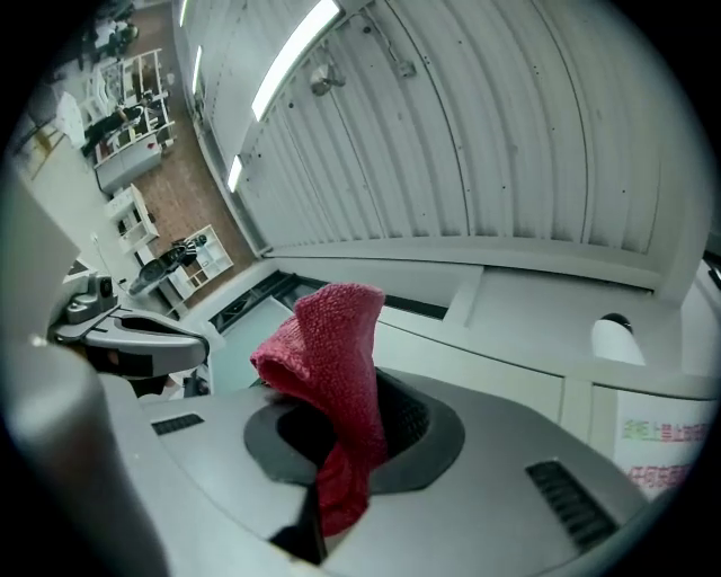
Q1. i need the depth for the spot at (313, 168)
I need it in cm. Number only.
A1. 155.6

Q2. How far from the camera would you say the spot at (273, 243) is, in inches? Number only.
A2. 148.3

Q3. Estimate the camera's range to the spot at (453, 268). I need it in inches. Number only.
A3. 38.7

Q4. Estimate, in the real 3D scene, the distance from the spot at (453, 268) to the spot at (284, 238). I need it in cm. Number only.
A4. 307.4

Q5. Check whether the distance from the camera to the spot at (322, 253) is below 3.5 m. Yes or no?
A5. Yes.

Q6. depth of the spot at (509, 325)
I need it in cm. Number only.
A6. 56.3

